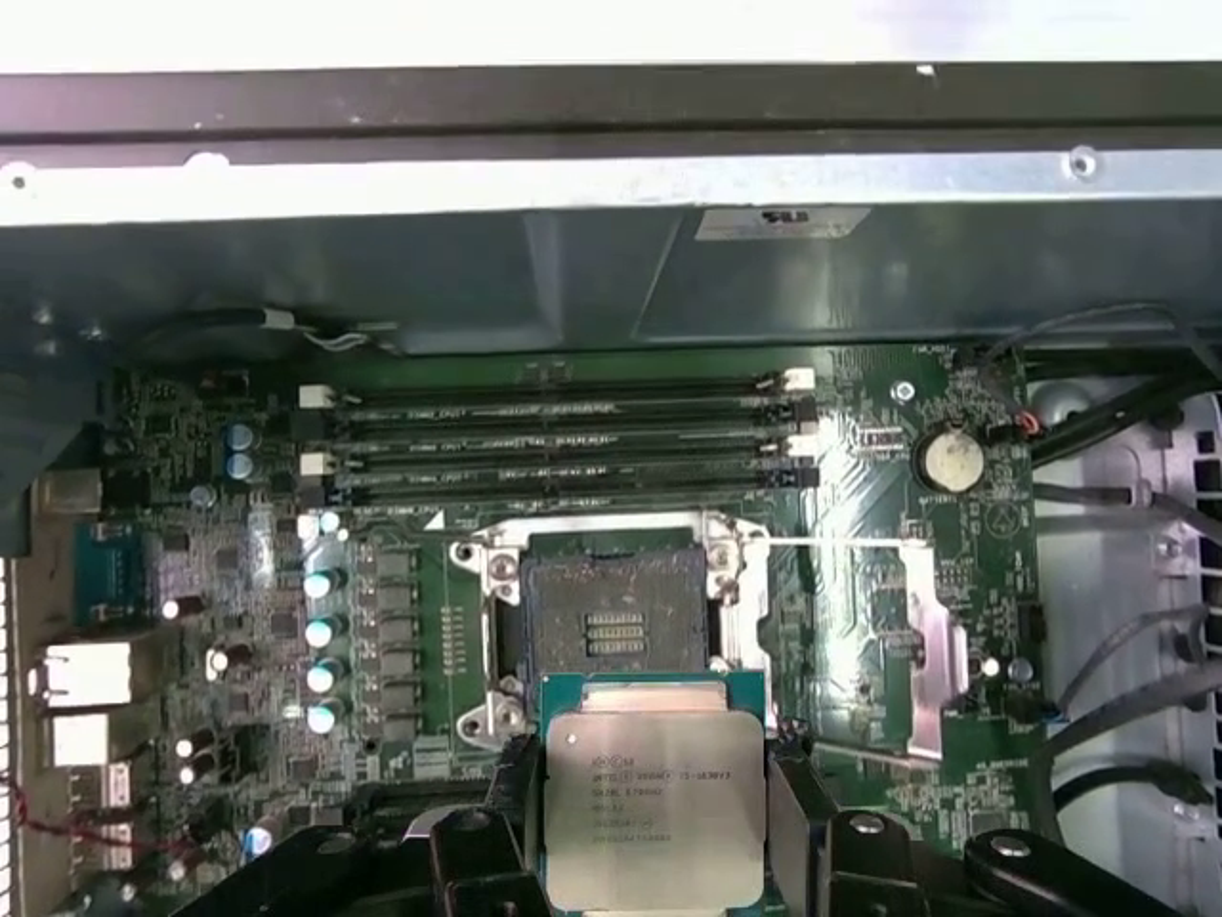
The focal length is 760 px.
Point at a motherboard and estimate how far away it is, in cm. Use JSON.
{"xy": [346, 554], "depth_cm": 24.1}
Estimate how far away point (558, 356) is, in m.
0.25
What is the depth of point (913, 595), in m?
0.20
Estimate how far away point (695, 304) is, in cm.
19.9
